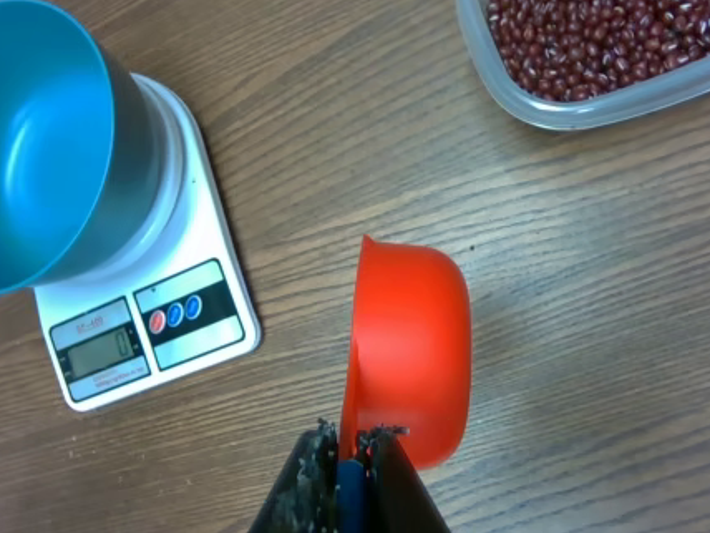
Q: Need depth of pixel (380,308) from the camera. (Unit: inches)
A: 5.1 in.
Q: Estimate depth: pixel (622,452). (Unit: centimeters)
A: 28.4 cm.
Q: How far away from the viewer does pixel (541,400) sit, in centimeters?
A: 29.8 cm.
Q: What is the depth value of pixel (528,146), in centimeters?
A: 31.4 cm.
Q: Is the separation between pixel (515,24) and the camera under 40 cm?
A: Yes.
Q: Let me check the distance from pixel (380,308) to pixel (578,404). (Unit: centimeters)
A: 21.1 cm.
